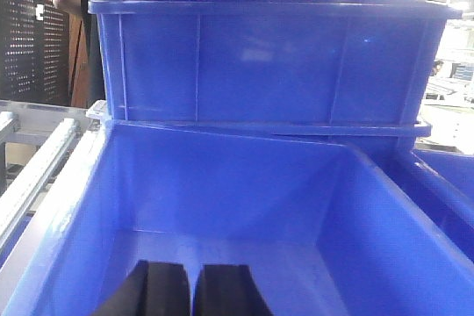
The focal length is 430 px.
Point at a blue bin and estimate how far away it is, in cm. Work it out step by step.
Location: (233, 63)
Edges: (104, 64), (432, 64)
Size in the image = 432 - 104 = 328 px
True size ≈ 42.3 cm
Depth = focal length × true size / size in the image = 430 × 42.3 / 328 = 55.5 cm
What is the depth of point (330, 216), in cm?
60.8
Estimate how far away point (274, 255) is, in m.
0.624
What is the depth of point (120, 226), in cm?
64.0
